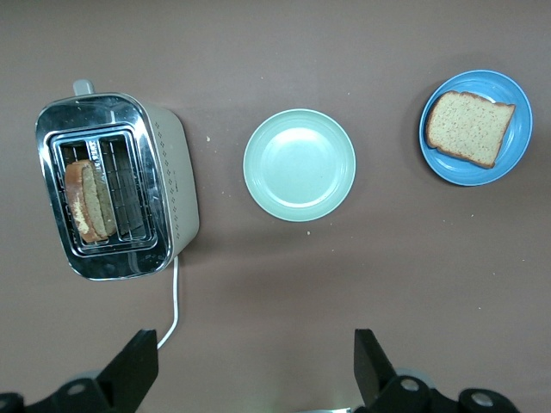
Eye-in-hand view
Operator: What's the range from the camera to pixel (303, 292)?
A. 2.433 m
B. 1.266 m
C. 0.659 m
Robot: C. 0.659 m
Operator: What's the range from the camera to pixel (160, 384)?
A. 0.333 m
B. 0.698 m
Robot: B. 0.698 m
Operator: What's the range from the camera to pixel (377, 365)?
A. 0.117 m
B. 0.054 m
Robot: A. 0.117 m
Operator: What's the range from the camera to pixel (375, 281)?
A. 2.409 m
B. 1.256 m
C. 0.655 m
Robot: C. 0.655 m
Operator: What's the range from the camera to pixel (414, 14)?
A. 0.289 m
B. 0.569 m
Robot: B. 0.569 m
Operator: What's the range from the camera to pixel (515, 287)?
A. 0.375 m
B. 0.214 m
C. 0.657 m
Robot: C. 0.657 m
